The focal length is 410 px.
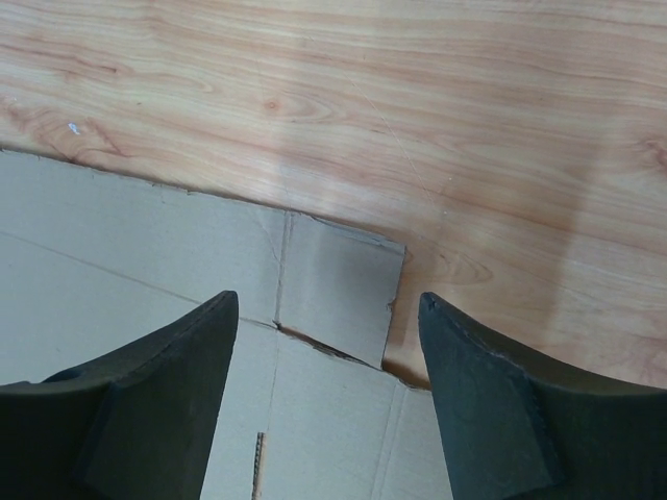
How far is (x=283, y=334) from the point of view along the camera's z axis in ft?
0.66

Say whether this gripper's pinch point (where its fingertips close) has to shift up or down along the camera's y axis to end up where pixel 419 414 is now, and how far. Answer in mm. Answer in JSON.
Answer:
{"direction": "down", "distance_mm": 55}

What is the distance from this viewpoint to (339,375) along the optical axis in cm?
19.3

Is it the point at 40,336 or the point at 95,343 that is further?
the point at 40,336

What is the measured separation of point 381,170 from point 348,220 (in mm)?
26

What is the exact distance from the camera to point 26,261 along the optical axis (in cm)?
27.9

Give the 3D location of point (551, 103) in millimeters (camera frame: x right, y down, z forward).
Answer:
(78, -51, 142)

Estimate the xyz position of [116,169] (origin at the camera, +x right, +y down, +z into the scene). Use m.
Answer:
(-0.123, -0.045, 0.231)

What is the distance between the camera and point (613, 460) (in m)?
0.05

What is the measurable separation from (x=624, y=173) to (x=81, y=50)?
27.2cm

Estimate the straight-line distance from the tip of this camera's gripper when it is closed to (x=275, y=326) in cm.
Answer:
6.2

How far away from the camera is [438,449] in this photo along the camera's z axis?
0.585ft

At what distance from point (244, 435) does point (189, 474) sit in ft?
0.43

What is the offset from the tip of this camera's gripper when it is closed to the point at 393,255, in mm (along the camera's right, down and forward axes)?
(33, -16, 24)

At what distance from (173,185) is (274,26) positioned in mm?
95

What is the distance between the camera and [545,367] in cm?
8.1

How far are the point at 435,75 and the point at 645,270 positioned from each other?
10.2 cm

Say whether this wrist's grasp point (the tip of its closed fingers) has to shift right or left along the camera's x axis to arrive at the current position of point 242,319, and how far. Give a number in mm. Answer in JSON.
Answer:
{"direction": "left", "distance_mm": 39}

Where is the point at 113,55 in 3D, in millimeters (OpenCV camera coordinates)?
(-119, -105, 219)

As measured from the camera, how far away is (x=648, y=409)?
44mm

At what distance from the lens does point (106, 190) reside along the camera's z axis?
0.24 meters

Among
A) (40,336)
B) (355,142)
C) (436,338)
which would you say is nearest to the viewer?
(436,338)

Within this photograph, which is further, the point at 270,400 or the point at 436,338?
the point at 270,400

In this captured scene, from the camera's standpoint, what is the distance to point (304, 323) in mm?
196

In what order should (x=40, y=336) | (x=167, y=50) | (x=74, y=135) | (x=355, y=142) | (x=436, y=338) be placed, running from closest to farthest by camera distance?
(x=436, y=338) → (x=355, y=142) → (x=167, y=50) → (x=74, y=135) → (x=40, y=336)

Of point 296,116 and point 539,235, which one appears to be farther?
point 296,116

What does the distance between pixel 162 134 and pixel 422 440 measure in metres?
0.20
